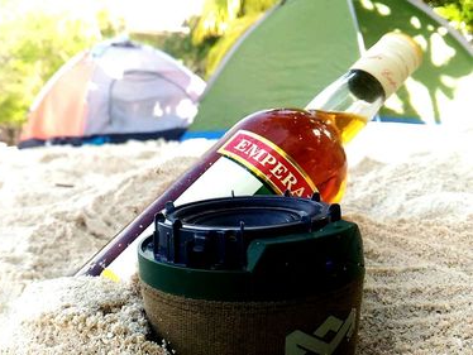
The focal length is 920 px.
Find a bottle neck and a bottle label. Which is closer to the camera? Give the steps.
Bottle neck: pixel (349, 102), depth ≈ 67.5 cm
Bottle label: pixel (268, 163), depth ≈ 55.1 cm
Compare the depths: 55.1 < 67.5
Closer: bottle label
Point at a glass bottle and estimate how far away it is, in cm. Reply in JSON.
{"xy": [280, 149], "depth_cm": 55.8}
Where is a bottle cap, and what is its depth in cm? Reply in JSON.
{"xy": [391, 60], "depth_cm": 60.2}
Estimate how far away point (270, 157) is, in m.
0.554
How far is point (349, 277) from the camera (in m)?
0.440
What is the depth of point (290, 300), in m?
0.428
